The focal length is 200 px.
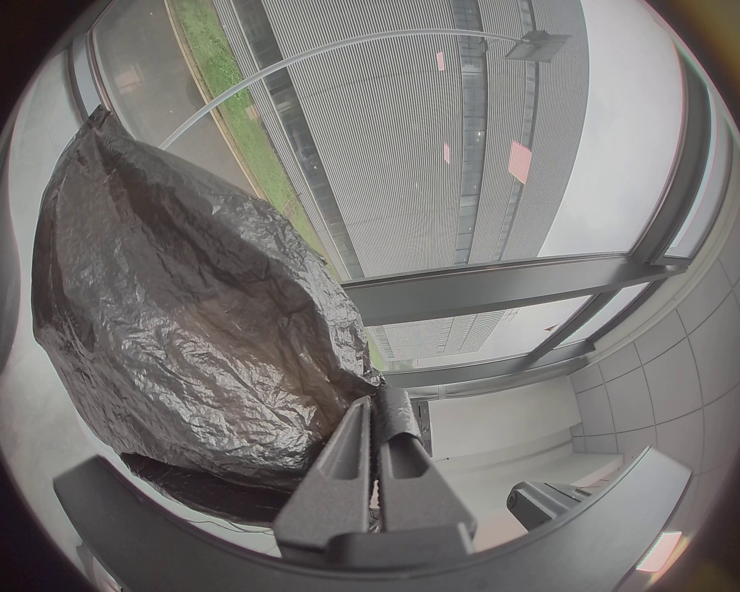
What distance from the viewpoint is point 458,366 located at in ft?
6.191

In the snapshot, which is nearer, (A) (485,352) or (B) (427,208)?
(B) (427,208)

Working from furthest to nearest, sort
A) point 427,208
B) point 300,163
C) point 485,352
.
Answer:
point 485,352 > point 427,208 > point 300,163

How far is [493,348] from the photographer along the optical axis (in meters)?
1.561

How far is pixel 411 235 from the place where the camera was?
0.618 meters

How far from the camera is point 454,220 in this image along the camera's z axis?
22.11 inches

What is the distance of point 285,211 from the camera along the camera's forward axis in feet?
1.746

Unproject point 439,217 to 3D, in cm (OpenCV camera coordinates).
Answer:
(20.9, -23.9, 55.7)

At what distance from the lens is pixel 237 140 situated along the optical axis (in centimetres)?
34.7

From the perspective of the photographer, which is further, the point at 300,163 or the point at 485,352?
the point at 485,352

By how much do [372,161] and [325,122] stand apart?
0.470 feet

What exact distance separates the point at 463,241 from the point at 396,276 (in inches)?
10.88

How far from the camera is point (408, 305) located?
2.275ft

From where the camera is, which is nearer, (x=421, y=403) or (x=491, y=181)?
(x=491, y=181)

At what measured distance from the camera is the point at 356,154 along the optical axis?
41.2cm

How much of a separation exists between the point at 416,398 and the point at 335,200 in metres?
2.141

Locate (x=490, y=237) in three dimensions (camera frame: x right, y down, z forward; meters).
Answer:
(0.414, -0.204, 0.604)

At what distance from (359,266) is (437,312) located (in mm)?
323

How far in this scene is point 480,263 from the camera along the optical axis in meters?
0.704

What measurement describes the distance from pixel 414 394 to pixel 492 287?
182.8cm

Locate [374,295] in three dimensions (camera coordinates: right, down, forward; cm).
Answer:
(1.9, -0.4, 74.5)

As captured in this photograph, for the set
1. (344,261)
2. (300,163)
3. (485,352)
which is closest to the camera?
(300,163)

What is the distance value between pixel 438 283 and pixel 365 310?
0.287 metres
